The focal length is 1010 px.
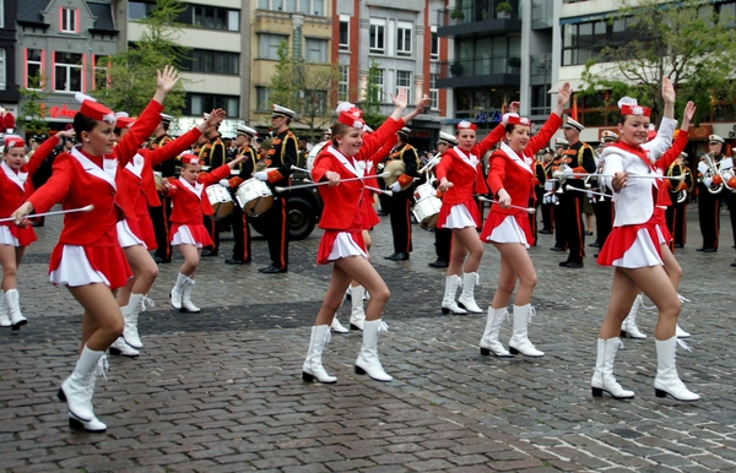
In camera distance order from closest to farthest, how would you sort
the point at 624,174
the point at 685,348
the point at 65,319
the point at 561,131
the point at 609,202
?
the point at 624,174, the point at 685,348, the point at 65,319, the point at 609,202, the point at 561,131

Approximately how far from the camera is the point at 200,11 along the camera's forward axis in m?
55.6

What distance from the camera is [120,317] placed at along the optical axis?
6.16m

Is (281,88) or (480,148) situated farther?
(281,88)

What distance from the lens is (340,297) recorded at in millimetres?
7566

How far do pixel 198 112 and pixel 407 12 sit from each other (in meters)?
15.4

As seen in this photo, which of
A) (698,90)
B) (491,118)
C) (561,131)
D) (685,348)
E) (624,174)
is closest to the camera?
(624,174)

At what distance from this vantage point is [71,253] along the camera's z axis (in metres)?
6.24

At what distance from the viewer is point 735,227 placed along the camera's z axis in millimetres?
18375

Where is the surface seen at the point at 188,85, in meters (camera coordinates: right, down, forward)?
(-9.82, -8.28, 55.28)

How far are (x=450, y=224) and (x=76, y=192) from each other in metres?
5.37

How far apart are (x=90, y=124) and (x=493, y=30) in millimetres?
47915

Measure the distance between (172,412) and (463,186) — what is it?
5642 millimetres

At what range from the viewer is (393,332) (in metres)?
9.60

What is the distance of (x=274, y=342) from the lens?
906cm

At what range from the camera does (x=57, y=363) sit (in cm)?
804

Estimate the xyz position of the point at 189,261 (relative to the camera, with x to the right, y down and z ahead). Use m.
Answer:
(-1.87, 0.26, 10.58)

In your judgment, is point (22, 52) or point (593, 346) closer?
point (593, 346)

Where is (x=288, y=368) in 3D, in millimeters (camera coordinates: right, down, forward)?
(-622, 1037, 7961)

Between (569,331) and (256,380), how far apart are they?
3.62 m

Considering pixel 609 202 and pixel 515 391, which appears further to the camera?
pixel 609 202

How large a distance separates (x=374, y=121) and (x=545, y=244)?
113 ft

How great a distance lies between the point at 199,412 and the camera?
21.4 feet
